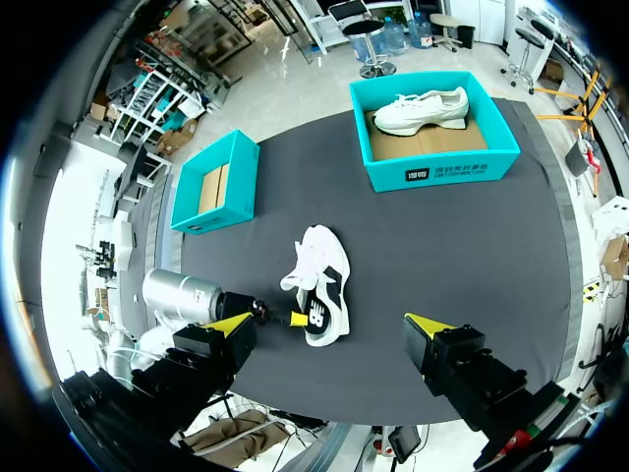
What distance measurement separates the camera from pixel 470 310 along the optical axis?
1.280 ft

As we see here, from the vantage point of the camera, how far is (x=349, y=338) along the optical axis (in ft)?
1.58

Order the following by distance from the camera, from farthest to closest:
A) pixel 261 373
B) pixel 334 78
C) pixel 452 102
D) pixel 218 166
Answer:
1. pixel 334 78
2. pixel 218 166
3. pixel 261 373
4. pixel 452 102

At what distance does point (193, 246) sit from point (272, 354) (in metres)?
0.58

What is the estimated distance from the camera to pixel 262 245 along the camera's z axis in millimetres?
622

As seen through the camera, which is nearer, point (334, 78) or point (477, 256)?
point (477, 256)

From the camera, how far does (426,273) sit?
0.45 m

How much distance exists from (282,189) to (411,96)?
0.48 meters

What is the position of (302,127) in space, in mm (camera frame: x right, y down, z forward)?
(-99, -410, 654)

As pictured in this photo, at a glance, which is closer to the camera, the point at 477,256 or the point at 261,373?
the point at 477,256

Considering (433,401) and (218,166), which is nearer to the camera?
(433,401)

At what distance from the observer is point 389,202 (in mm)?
504

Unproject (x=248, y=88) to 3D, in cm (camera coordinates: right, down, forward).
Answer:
(-121.6, -229.2, 226.6)

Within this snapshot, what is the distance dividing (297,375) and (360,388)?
0.618 feet

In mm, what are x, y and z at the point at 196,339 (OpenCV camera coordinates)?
(-56, 41, 67)

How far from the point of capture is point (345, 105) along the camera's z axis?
156.4 centimetres

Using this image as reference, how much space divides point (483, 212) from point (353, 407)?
2.045ft

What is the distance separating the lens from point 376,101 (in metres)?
0.52

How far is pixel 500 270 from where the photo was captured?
0.37 m

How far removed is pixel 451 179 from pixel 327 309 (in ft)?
1.41

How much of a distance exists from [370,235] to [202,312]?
42.0 cm

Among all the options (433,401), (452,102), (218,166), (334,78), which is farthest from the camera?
(334,78)

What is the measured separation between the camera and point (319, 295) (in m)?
0.42
